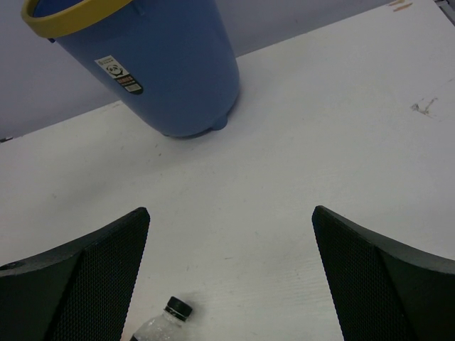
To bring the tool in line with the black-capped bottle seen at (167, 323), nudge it left.
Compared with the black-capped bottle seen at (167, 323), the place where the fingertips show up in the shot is higher.
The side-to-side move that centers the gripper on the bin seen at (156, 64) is 10 cm to the left.
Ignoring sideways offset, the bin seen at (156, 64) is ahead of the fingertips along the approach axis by 25 cm.
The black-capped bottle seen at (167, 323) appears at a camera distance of 35 cm.
